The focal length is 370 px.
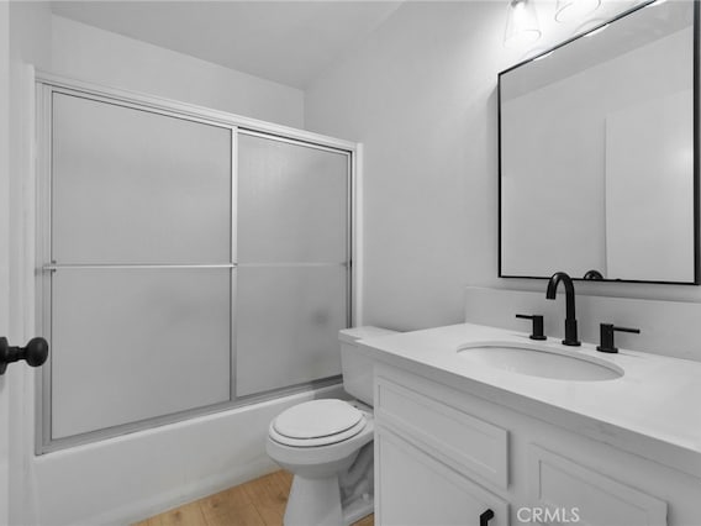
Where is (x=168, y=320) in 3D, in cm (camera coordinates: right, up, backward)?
(-85, -27, -175)

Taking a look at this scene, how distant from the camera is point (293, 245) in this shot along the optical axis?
2105 millimetres

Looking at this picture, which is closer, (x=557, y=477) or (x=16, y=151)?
(x=557, y=477)

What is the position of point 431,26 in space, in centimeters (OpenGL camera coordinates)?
(39, 115, -180)

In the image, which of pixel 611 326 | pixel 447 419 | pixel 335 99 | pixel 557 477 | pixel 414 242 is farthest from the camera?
pixel 335 99

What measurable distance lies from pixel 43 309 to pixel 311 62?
6.83 ft

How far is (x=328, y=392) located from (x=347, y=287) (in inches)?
24.8

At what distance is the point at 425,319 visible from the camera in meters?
1.84

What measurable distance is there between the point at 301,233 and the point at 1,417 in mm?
1580

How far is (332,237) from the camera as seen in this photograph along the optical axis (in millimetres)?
2241

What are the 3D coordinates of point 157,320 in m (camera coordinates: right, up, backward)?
(-0.88, -0.26, -1.72)

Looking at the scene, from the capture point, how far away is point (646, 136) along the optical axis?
3.48 feet

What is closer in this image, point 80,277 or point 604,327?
point 604,327

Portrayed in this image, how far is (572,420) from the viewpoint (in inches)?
25.0

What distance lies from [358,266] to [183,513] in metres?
1.49

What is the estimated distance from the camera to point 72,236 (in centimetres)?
153

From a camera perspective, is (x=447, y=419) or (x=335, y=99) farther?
(x=335, y=99)

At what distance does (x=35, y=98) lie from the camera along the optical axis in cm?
144

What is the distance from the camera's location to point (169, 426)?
1712 millimetres

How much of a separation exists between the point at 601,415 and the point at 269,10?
230 cm

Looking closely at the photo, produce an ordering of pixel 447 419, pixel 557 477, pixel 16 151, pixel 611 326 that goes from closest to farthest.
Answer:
1. pixel 557 477
2. pixel 447 419
3. pixel 611 326
4. pixel 16 151

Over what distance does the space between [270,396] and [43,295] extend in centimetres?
111

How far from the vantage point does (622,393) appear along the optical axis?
2.36ft
